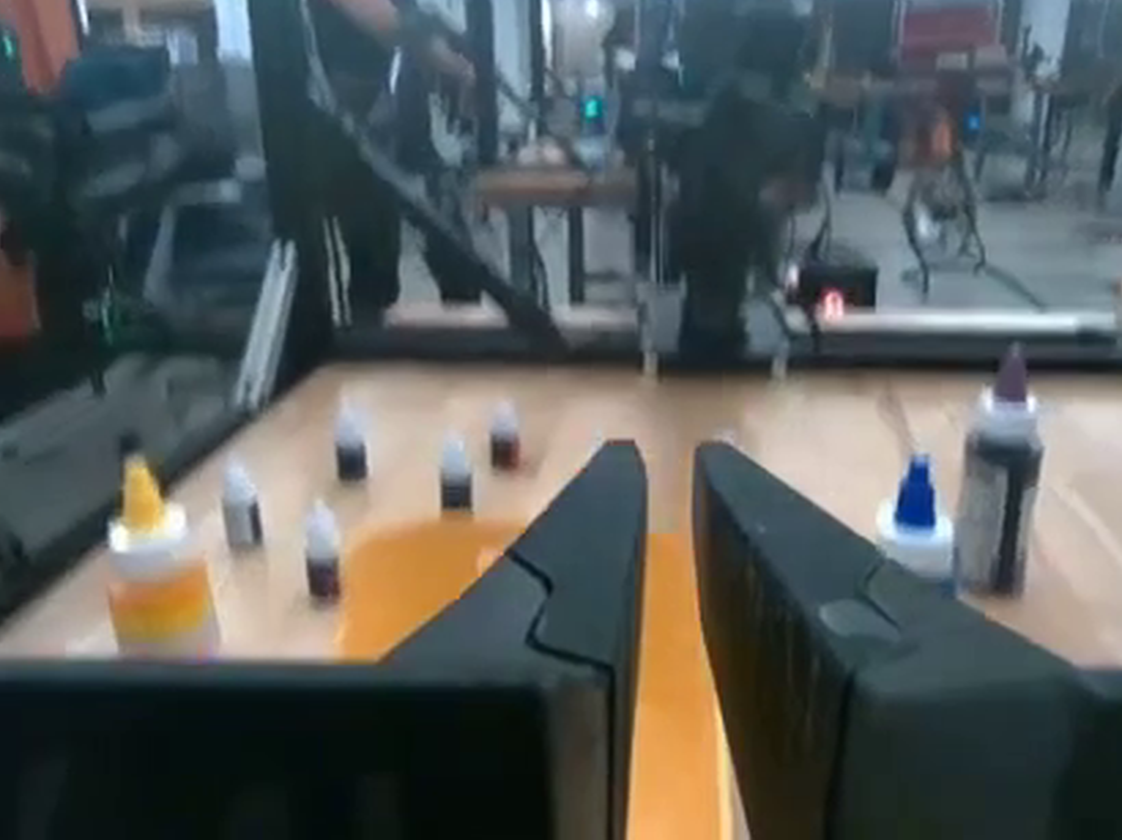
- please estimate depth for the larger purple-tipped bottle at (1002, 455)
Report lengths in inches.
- The camera is 16.4in from the larger purple-tipped bottle at (1002, 455).
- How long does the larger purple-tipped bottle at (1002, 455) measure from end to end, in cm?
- About 12.2cm, I think.
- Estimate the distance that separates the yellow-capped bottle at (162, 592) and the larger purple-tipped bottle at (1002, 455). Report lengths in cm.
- Best guess: 36.3cm.
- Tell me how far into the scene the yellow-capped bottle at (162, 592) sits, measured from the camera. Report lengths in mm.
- About 320mm from the camera.
